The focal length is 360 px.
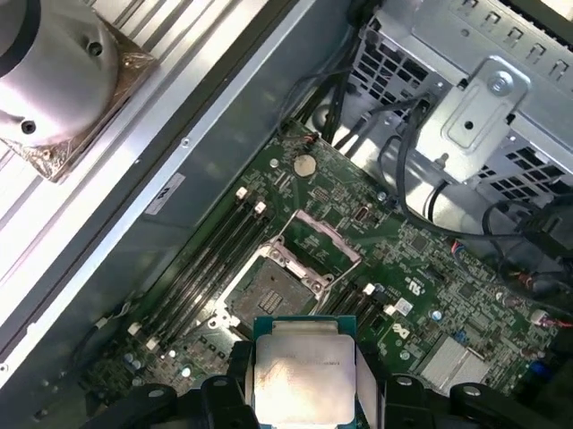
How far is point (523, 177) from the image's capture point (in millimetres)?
280

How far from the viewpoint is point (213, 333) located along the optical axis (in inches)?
12.25

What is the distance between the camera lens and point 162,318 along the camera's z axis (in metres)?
0.311

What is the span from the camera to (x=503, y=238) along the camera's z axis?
0.962 ft

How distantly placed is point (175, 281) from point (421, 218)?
0.222 metres

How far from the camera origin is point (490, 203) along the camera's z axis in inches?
13.00

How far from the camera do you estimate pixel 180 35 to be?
35.7 cm

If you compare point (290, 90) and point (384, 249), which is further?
point (384, 249)

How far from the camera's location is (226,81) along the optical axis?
174mm

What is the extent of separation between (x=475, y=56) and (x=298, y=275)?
21.1cm

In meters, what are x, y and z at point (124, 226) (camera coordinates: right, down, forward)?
(-0.077, 0.004, 0.170)

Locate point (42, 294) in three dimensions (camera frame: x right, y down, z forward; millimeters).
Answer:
(-115, 36, 168)

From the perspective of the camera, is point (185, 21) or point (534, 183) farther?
point (185, 21)

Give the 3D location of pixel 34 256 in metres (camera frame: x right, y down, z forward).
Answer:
(-0.245, 0.037, 0.344)

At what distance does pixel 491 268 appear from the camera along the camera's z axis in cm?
31.8

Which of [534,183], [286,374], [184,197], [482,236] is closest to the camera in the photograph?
[286,374]

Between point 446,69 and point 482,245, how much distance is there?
0.166 metres

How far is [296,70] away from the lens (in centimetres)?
25.9

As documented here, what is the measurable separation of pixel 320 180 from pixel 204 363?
0.191 meters

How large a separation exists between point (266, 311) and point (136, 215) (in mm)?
171

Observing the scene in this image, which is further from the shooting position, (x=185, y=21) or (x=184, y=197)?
(x=185, y=21)

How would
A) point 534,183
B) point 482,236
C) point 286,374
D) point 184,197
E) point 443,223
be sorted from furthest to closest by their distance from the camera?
point 443,223
point 482,236
point 534,183
point 184,197
point 286,374

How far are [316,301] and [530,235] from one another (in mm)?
172
